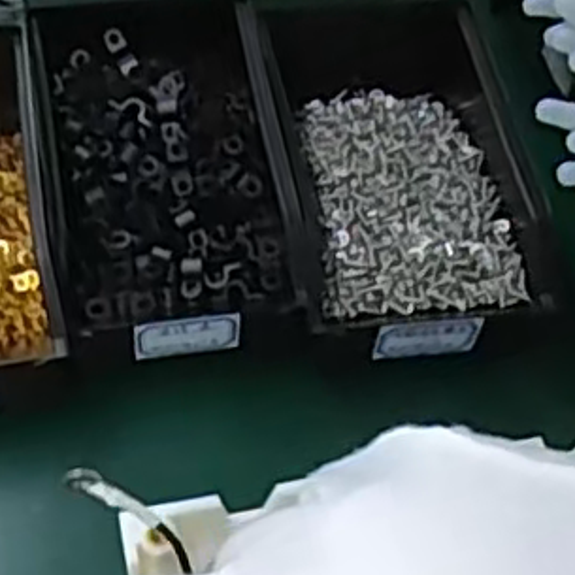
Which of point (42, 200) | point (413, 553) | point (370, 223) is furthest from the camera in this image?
point (370, 223)

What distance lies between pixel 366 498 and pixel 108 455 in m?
0.273

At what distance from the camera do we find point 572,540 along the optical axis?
0.184 metres

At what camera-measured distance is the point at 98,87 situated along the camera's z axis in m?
0.492

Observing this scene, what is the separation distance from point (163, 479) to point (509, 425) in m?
0.164

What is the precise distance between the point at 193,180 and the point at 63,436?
0.406ft

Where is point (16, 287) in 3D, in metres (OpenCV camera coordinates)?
(-0.120, 0.000, 0.481)

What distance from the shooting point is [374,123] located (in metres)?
0.526

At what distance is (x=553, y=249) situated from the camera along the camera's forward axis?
0.512 metres

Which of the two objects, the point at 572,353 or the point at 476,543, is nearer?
the point at 476,543

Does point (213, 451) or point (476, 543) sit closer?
point (476, 543)

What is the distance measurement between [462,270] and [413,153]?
71mm

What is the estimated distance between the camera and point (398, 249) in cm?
47.4

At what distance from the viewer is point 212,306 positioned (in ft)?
1.511

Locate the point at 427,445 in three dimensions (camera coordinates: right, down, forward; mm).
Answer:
(26, 30, 209)

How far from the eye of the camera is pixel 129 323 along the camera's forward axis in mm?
444

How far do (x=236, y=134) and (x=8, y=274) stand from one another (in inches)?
4.67

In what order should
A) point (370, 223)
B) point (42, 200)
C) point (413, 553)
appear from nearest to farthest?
point (413, 553) → point (42, 200) → point (370, 223)

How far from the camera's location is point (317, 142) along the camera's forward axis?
514mm

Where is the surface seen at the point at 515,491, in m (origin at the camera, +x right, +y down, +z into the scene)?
(0.039, 0.035, 0.192)

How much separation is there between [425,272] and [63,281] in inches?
5.95

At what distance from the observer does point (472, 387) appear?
0.507 m

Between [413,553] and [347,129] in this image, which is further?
[347,129]
